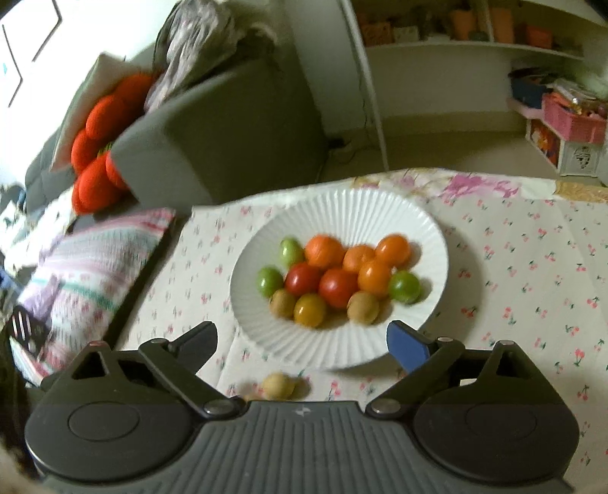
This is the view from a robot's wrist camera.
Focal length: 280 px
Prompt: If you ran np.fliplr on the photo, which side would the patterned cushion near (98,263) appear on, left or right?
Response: right

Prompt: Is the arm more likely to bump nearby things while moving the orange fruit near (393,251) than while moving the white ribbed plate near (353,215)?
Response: no

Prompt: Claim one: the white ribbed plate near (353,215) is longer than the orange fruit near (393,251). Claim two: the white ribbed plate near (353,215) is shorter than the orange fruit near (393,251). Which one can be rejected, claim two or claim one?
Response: claim two

